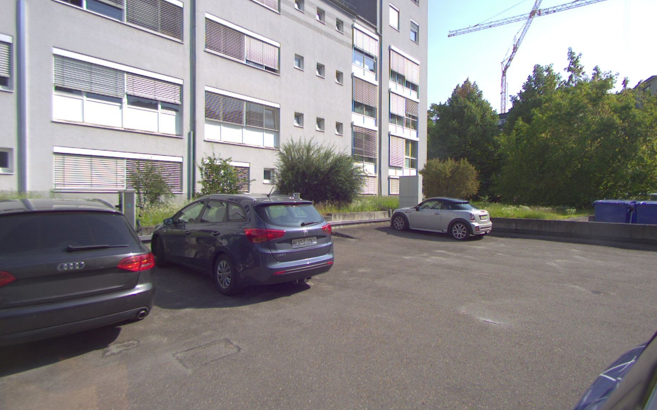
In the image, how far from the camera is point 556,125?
2006 cm

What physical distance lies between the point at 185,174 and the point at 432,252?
10.4m

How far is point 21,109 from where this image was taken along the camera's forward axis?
10.7 m

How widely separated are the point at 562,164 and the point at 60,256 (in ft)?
72.3

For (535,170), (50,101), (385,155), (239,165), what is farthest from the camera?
(385,155)

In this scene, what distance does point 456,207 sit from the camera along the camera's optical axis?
478 inches

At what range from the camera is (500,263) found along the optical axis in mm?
7902

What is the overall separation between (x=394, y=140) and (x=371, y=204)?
1160cm

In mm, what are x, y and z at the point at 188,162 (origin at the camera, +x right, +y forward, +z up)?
(-5815, 14677, 1694)

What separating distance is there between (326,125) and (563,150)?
13.0 m

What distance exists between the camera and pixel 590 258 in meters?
8.50

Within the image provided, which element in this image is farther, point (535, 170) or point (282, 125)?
point (535, 170)

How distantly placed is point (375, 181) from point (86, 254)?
2203cm

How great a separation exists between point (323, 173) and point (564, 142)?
15.6m

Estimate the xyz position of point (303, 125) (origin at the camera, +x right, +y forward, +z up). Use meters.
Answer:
(-1.39, 19.57, 4.27)

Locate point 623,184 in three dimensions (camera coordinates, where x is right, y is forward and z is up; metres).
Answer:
(16.01, 19.29, 1.07)

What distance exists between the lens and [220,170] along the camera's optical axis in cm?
1348

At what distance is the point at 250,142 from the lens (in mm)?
17131

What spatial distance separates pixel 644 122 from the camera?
1749cm

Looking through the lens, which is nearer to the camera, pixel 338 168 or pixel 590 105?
pixel 338 168

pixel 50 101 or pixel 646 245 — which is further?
pixel 50 101

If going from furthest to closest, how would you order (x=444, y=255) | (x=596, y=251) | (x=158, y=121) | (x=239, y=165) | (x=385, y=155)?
(x=385, y=155) → (x=239, y=165) → (x=158, y=121) → (x=596, y=251) → (x=444, y=255)

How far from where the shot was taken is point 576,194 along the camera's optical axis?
18.7 metres
